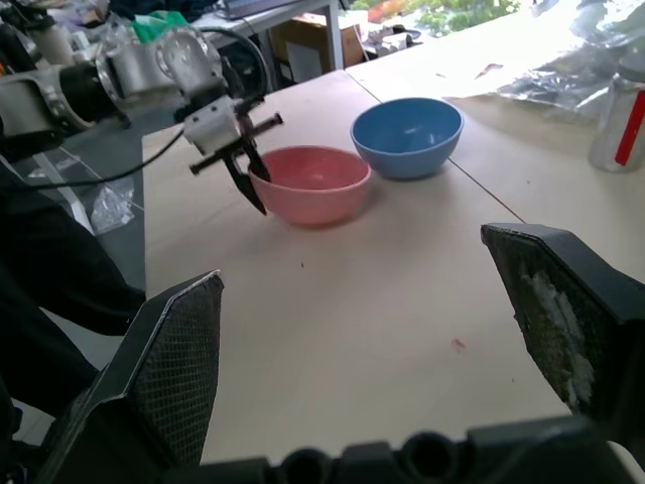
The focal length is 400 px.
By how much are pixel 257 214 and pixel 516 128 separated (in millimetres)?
358

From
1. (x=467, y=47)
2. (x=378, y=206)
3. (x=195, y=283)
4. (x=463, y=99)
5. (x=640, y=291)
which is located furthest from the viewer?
(x=467, y=47)

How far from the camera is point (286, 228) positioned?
0.43 meters

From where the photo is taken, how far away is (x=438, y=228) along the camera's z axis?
0.41 m

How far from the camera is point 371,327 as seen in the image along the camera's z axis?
32.8cm

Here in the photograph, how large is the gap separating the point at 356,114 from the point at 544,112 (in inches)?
10.27

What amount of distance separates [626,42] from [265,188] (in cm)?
46.1

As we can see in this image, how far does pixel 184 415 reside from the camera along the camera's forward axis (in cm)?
7.2

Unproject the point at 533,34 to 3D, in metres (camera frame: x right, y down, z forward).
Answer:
(0.321, -0.308, 0.582)

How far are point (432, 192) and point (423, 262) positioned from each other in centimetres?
11.0

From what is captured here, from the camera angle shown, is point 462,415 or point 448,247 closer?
point 462,415

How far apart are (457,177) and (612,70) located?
0.726 ft

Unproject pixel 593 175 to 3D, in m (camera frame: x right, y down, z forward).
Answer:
(0.305, -0.073, 0.434)

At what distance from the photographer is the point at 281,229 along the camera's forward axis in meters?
0.43

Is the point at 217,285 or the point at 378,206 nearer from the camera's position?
the point at 217,285

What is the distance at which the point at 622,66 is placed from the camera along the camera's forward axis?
0.37m

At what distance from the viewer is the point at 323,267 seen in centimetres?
38.4

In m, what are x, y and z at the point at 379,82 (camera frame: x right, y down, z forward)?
(0.107, -0.275, 0.679)

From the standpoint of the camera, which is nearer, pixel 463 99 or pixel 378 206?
pixel 378 206

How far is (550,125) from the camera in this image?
0.51 m

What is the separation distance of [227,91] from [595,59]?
444 mm

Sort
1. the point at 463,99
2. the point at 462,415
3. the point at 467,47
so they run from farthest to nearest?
the point at 467,47 → the point at 463,99 → the point at 462,415

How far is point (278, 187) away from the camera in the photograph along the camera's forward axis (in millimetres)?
401
